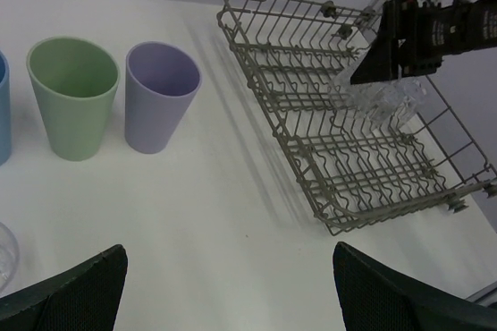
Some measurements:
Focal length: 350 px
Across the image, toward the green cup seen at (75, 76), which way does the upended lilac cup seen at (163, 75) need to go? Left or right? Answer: left
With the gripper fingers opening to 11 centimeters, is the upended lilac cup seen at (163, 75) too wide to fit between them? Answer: no
